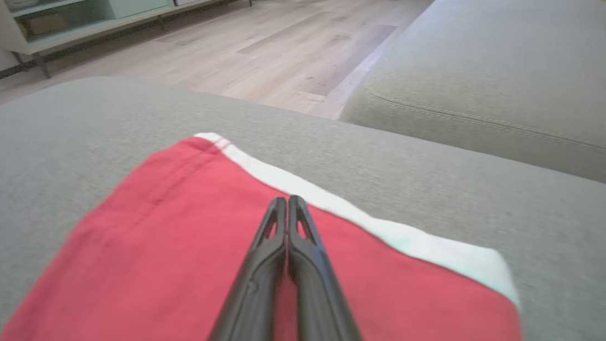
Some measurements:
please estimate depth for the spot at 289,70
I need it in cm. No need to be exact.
137 cm

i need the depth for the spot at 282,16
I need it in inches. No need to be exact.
89 in

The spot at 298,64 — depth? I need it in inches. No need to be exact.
56 in

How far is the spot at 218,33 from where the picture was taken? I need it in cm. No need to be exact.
194 cm

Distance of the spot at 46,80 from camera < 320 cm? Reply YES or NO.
YES

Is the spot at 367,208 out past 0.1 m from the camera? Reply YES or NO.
YES

